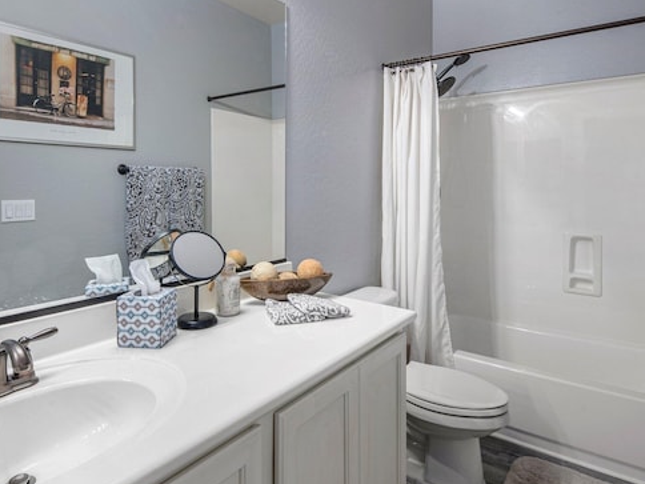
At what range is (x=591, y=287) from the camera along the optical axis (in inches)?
100

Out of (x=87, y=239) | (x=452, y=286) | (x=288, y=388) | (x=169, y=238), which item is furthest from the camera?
(x=452, y=286)

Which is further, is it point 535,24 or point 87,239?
point 535,24

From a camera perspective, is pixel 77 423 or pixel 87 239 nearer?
pixel 77 423

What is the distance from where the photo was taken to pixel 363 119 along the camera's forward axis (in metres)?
2.19

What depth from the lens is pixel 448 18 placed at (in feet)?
9.59

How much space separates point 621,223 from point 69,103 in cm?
269

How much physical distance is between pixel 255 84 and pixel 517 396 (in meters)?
1.83

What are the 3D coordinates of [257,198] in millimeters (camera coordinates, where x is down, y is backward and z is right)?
(-166, -1622, -245)

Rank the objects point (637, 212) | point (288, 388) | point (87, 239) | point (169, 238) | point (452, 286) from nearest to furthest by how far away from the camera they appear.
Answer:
1. point (288, 388)
2. point (87, 239)
3. point (169, 238)
4. point (637, 212)
5. point (452, 286)

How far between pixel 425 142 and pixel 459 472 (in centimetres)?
146

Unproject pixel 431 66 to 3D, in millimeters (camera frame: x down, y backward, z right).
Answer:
(-870, -2129, 534)

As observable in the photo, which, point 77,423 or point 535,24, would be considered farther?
point 535,24

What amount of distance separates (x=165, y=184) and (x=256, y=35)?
0.70m

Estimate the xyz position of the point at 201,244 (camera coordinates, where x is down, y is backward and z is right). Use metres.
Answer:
(0.01, -1.28, -0.36)

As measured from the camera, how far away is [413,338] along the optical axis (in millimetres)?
2239

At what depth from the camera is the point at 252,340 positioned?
1137 mm

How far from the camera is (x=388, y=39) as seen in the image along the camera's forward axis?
238cm

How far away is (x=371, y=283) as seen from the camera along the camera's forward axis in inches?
92.3

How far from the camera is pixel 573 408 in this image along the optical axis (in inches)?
77.6

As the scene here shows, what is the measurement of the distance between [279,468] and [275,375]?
0.59ft

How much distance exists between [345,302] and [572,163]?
185 centimetres

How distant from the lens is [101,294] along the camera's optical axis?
3.68 feet
